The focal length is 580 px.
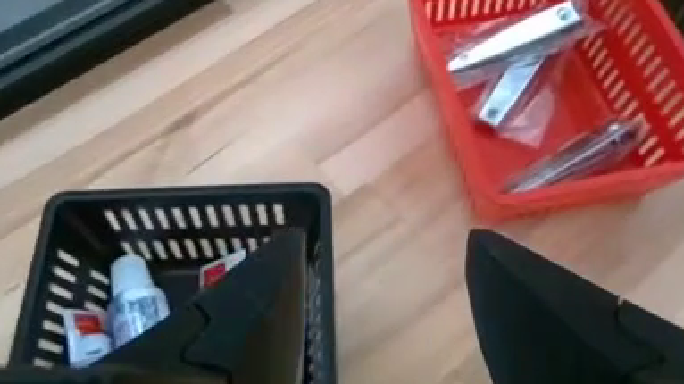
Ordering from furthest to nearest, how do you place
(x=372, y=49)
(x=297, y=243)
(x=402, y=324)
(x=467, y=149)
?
(x=372, y=49)
(x=402, y=324)
(x=467, y=149)
(x=297, y=243)

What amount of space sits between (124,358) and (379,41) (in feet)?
0.942

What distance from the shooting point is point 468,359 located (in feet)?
0.815

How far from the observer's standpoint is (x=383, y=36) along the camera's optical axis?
32.8 centimetres

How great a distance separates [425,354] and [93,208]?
14.9cm

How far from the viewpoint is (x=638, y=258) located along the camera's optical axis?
0.880 feet

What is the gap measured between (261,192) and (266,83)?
0.104 metres

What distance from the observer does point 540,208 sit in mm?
267

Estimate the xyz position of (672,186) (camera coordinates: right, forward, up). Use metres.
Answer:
(0.162, 0.285, 0.003)

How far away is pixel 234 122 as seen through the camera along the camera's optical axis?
0.991 feet

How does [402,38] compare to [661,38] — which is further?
[402,38]

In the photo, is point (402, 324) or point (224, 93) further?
point (224, 93)

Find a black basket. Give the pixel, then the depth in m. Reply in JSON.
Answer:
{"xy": [83, 245], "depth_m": 0.235}

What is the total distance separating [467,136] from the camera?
23.3 centimetres

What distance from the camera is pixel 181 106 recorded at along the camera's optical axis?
1.007ft

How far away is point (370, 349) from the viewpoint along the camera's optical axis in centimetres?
25.0

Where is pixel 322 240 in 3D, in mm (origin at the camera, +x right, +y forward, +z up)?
(-7, 217, -18)

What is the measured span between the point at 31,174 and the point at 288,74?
141 mm
